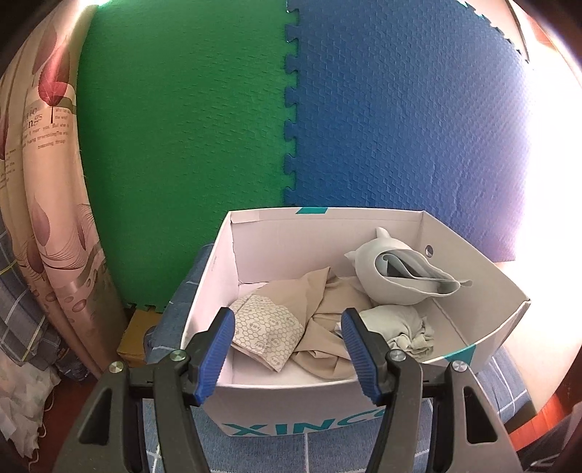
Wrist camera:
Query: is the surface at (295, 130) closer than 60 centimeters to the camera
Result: yes
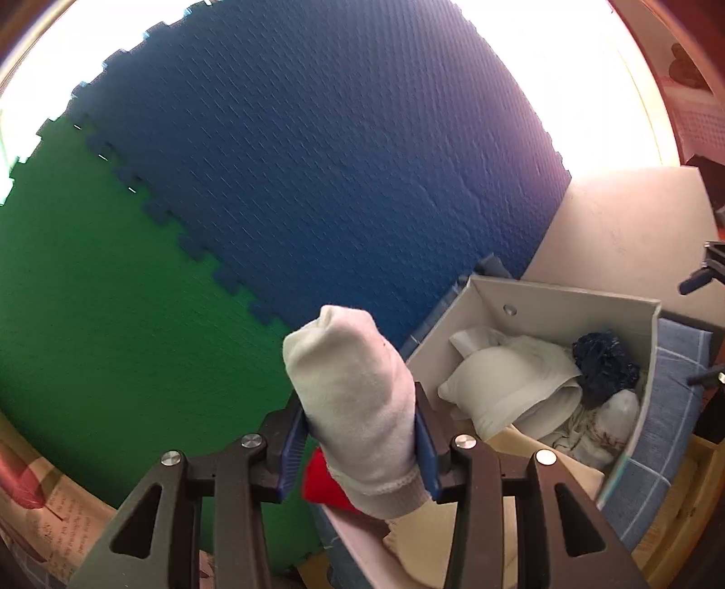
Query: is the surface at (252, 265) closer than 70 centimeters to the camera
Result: yes
